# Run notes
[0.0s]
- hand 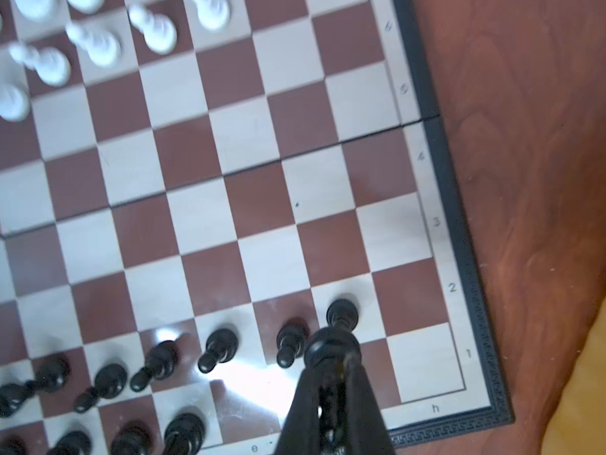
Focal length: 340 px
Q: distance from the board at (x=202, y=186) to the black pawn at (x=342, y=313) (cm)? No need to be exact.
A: Around 9 cm
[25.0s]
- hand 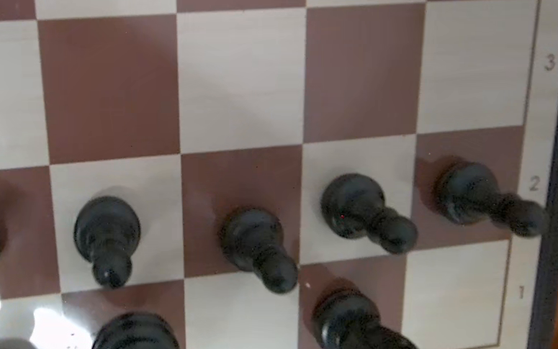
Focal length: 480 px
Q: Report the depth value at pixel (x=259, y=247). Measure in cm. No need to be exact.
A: Around 12 cm
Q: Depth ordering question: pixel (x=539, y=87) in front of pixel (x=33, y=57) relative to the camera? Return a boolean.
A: False
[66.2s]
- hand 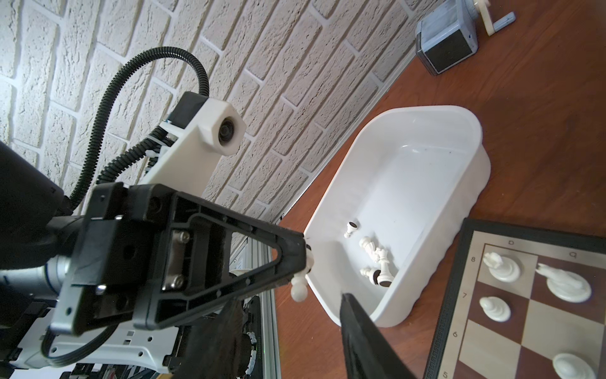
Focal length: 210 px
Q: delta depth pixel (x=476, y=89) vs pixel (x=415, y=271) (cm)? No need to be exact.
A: Around 8 cm
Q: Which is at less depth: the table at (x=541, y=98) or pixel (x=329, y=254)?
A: The table at (x=541, y=98)
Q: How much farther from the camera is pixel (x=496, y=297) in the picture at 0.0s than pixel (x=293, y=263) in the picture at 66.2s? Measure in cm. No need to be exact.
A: 7 cm
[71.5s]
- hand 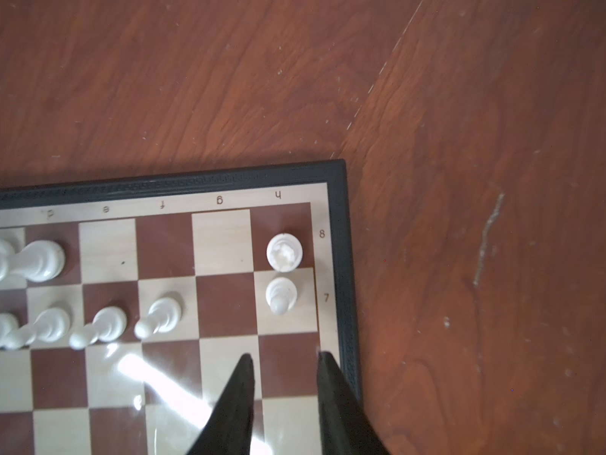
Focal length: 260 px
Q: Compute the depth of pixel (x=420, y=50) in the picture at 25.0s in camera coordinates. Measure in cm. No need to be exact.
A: Around 13 cm
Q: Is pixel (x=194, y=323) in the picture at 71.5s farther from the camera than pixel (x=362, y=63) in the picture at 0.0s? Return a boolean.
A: False
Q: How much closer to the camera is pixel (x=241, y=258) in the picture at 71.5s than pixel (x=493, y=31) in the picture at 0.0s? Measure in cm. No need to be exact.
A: 4 cm
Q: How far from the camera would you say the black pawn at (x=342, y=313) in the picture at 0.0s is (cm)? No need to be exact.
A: Around 17 cm
